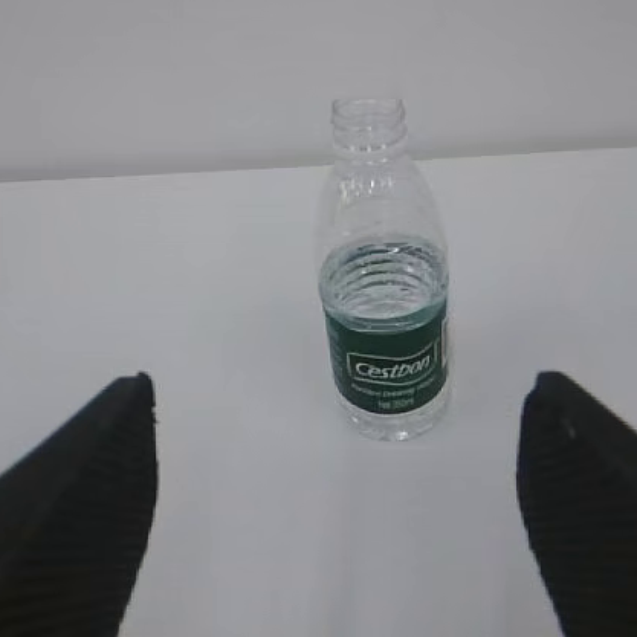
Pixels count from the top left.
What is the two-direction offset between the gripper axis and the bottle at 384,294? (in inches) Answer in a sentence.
The sideways and vertical offset from the gripper's axis to the bottle at 384,294 is 1.0 in right and 3.3 in down.

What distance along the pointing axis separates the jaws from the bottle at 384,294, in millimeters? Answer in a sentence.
Ignoring sideways offset, the bottle at 384,294 is ahead of the fingertips along the tool axis by 189 mm.

